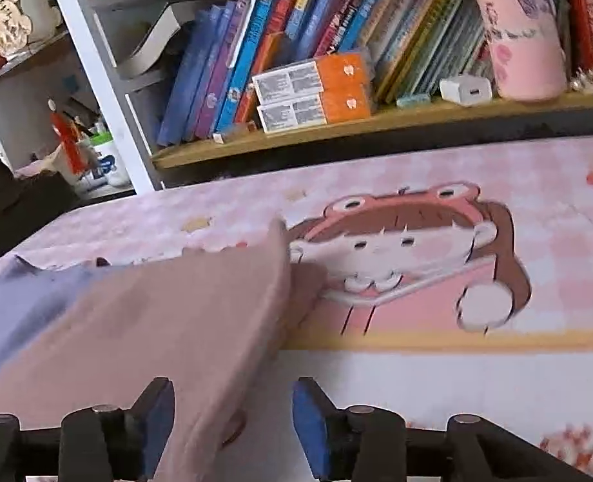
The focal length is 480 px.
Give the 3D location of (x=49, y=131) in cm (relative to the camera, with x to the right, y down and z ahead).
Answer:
(-55.3, -26.1, 97.6)

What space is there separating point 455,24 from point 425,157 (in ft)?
0.586

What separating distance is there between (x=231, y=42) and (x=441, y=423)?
0.588 metres

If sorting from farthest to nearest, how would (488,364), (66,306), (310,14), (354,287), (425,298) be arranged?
1. (310,14)
2. (66,306)
3. (354,287)
4. (425,298)
5. (488,364)

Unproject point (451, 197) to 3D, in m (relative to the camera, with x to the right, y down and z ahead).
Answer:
(0.132, -0.038, 0.393)

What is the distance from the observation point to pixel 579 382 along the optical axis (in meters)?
0.184

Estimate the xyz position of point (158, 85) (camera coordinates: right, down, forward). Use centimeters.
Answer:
(-22.1, -26.0, 74.3)

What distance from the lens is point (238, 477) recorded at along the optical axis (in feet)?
0.628

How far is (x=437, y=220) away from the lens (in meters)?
0.364

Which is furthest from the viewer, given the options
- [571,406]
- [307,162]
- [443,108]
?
[307,162]

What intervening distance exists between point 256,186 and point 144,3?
42.5cm

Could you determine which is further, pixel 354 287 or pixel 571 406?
pixel 354 287

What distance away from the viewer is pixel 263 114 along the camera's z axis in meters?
0.608

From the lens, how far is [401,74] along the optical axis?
571 mm

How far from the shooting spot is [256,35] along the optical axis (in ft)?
2.016

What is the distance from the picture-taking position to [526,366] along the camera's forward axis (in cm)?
20.4

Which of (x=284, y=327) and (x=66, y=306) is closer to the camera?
(x=284, y=327)

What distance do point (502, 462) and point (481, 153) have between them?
445mm

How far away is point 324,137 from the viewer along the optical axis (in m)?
0.585

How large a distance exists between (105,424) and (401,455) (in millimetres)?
58

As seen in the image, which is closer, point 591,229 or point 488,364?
point 488,364

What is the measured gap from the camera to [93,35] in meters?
0.598

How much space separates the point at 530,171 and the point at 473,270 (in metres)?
0.173
